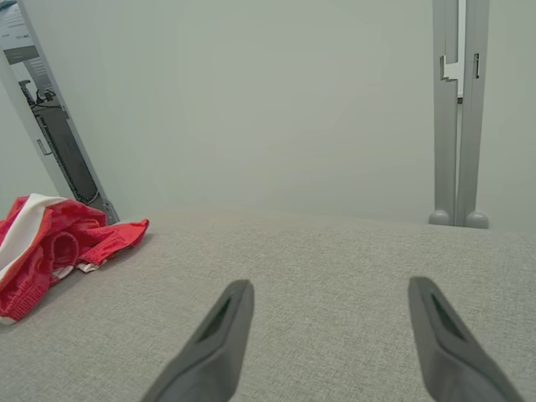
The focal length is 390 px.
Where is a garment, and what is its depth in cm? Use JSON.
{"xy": [30, 254], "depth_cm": 38.3}
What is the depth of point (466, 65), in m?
0.592
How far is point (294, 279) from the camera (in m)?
0.352
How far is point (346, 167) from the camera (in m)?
0.771
